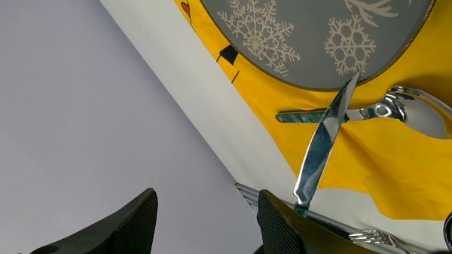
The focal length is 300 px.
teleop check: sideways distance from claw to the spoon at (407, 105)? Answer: 0.135 m right
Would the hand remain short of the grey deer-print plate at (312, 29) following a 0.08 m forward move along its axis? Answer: yep
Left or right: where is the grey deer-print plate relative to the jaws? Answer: right
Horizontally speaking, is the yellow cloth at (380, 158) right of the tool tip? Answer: yep
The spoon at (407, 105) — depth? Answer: 0.198 m
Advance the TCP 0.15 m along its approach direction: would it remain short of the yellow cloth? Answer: nope
